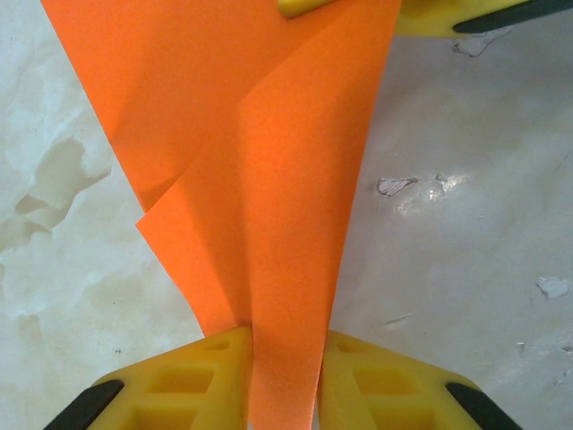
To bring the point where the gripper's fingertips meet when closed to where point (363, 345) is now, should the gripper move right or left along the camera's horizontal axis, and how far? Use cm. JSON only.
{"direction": "right", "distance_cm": 1.8}

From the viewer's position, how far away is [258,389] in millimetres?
97

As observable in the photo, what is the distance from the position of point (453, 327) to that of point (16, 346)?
0.535 ft

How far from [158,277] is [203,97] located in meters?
0.066

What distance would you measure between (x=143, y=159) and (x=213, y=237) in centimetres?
4.6

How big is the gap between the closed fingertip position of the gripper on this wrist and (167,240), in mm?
49

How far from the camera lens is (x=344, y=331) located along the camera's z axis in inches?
4.47

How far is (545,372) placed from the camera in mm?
101

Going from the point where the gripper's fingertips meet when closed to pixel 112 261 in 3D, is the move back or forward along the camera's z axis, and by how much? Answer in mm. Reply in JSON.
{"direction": "forward", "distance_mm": 39}

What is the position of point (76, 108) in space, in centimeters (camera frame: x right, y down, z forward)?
(-8.3, -4.4, 14.1)

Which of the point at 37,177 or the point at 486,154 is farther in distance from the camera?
the point at 37,177

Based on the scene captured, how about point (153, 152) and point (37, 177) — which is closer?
point (153, 152)

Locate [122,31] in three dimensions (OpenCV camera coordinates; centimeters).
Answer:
(-5.4, -6.4, 11.9)

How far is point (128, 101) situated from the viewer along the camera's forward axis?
12.1 cm

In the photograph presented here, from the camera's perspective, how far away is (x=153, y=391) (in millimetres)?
64

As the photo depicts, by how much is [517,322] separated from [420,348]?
0.095 feet

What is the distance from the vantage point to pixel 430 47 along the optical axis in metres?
0.114

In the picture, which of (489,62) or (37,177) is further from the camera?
(37,177)

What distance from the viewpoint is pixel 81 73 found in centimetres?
12.9

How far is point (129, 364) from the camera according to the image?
0.129 m

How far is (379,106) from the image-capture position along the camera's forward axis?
117 mm

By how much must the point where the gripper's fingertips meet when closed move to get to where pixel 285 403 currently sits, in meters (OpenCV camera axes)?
(0.000, 0.017, 0.002)

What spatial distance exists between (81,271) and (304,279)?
99mm

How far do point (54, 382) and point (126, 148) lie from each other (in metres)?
0.095

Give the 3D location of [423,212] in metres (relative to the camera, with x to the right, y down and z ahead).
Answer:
(0.045, -0.002, 0.111)
